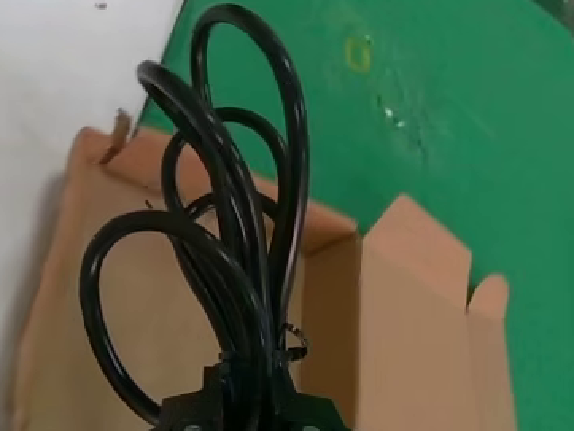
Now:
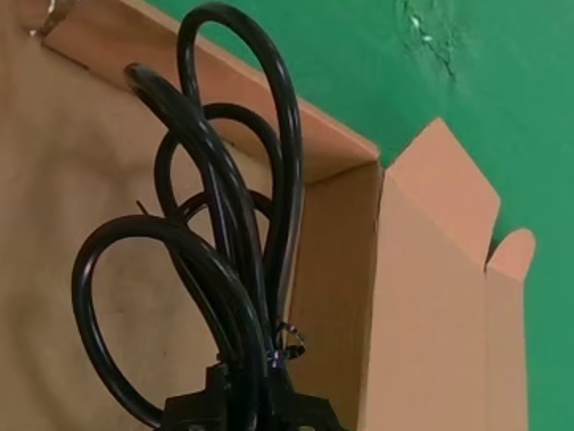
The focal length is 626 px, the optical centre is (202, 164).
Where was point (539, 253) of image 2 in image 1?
[515, 295]
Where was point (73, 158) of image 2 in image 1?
[130, 248]
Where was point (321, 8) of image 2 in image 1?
[308, 112]
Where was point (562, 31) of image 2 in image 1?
[524, 100]
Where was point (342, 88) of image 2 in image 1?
[330, 173]
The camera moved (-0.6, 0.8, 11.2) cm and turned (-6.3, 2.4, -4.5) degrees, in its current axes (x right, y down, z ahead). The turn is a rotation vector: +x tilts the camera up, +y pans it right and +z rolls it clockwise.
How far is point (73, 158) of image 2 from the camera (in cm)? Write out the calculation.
In image 1: (130, 248)
Lens distortion: small
With the camera's turn undone = (130, 248) rotated by (6.3, -2.4, 4.5) degrees = (100, 172)
Disparity in x = 100 - 73 = 27 px
Pixels from centre = 100 - 202 = -102 px
Depth = (focal length · move right - pixels from centre · move ahead) / disparity = (626 · (-0.6) - (-102) · 11.2) / 27 = (-375.6 - (-1142.4)) / 27 = 766.8 / 27 = 28.4 cm
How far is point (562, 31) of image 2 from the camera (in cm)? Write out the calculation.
In image 1: (524, 100)
Lens distortion: small
With the camera's turn undone = (524, 100) rotated by (6.3, -2.4, 4.5) degrees = (503, 56)
Disparity in x = 503 - 562 = -59 px
Pixels from centre = 503 - 202 = 301 px
Depth = (focal length · move right - pixels from centre · move ahead) / disparity = (626 · (-0.6) - 301 · 11.2) / (-59) = (-375.6 - 3371.2) / (-59) = -3746.8 / (-59) = 63.5 cm
